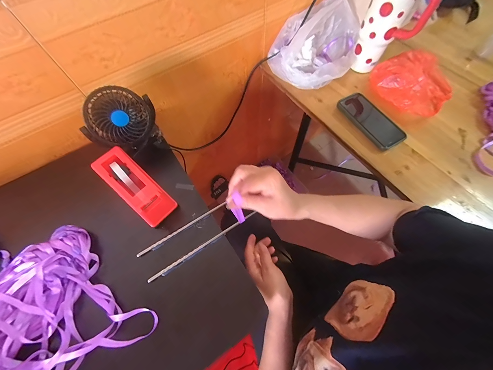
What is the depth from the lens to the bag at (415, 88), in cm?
52.0
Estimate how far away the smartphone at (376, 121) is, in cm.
50.1
